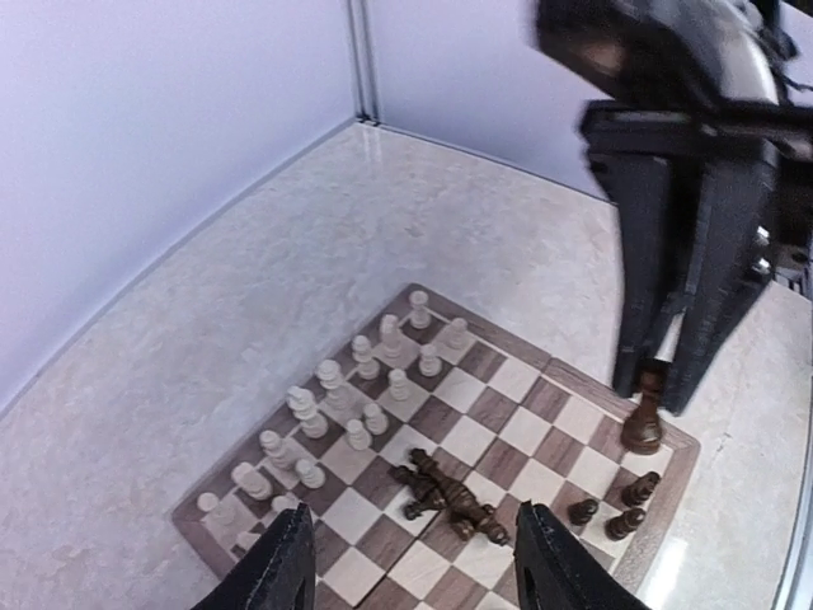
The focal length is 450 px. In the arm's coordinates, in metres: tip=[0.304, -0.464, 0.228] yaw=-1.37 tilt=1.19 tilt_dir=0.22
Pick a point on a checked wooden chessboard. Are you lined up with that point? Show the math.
Checked wooden chessboard: at (517, 425)
Going straight down, the gripper lands at: (430, 596)
Error right in the image: about 0.067 m
Error up in the image: about 0.117 m
Image right, in the arm's axes = (cos(yaw), sin(yaw)) = (cos(-1.37), sin(-1.37)) = (0.199, -0.980)
Image up, in the arm's axes = (-sin(yaw), cos(yaw)) = (0.980, 0.199)
Move = error right * image right + error up * image up = 0.067 * (0.199, -0.980) + 0.117 * (0.980, 0.199) = (0.128, -0.042) m
Goal = tip + move = (0.304, -0.464) + (0.128, -0.042) = (0.432, -0.506) m
Length of the move = sqrt(0.128^2 + (-0.042)^2) = 0.135 m
Lined up (within 0.02 m)? 0.135 >= 0.02, so no
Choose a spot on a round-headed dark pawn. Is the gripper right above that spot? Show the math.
Round-headed dark pawn: at (639, 489)
Going straight down, the gripper lands at: (430, 596)
Error right in the image: about 0.135 m
Error up in the image: about 0.049 m
Image right, in the arm's axes = (cos(yaw), sin(yaw)) = (cos(-1.37), sin(-1.37)) = (0.199, -0.980)
Image up, in the arm's axes = (-sin(yaw), cos(yaw)) = (0.980, 0.199)
Move = error right * image right + error up * image up = 0.135 * (0.199, -0.980) + 0.049 * (0.980, 0.199) = (0.075, -0.123) m
Goal = tip + move = (0.304, -0.464) + (0.075, -0.123) = (0.379, -0.587) m
Length of the move = sqrt(0.075^2 + (-0.123)^2) = 0.144 m
Lined up (within 0.02 m)? 0.144 >= 0.02, so no
